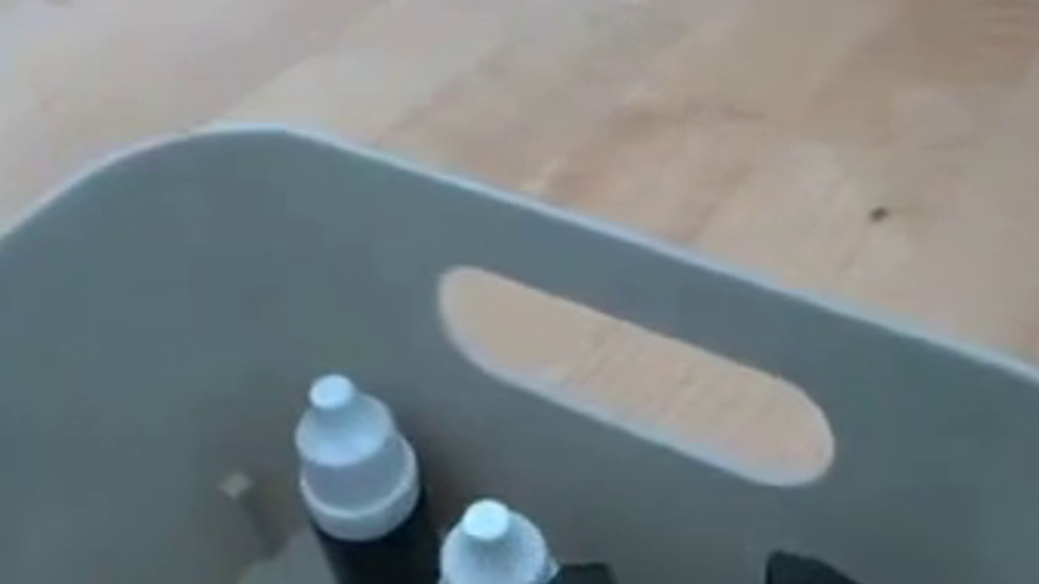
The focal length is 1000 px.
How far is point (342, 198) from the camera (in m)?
0.129
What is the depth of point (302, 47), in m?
0.302
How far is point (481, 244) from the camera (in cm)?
12.5
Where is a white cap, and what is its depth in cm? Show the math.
Position in the image: (358, 459)
Opposite edges: (300, 462), (411, 451)
Span in the image = sqrt((411 - 300)^2 + (462 - 451)^2) = 112 px
Physical span: about 1.5 cm
Depth = focal length * physical span / span in the image = 1000 * 1.5 / 112 = 13.4 cm
